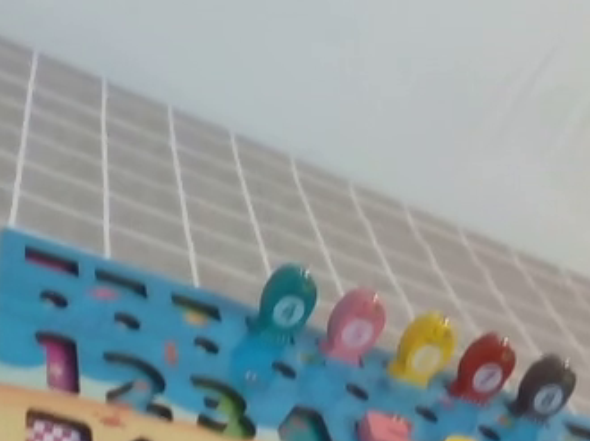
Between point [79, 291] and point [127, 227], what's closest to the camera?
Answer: Point [79, 291].
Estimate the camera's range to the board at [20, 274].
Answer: 48.2 centimeters.
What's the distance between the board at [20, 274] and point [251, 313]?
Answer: 12.6 centimeters.
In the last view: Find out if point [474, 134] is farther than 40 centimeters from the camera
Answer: Yes.
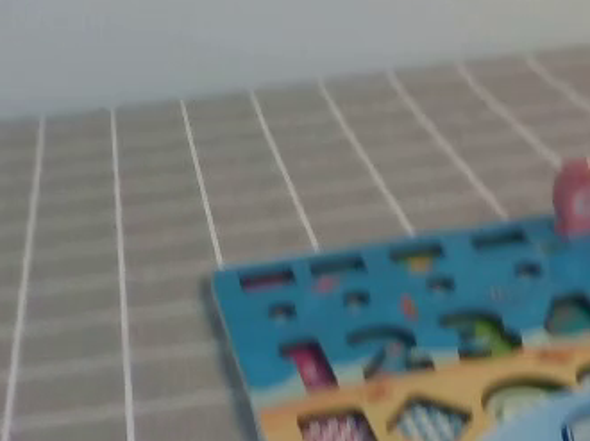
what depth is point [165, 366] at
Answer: 46.6 centimeters.
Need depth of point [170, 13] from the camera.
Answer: 78.1 centimeters.
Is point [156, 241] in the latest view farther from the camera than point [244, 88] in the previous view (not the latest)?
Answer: No.
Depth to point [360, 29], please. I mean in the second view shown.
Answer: 81.1 centimeters.
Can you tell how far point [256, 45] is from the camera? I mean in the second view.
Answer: 80.3 centimeters.
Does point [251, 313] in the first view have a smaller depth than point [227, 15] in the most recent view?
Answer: Yes.
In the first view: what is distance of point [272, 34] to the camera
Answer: 80.4 centimeters.
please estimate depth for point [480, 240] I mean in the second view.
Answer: 54.4 centimeters.
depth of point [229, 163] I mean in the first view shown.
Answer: 77.0 centimeters.
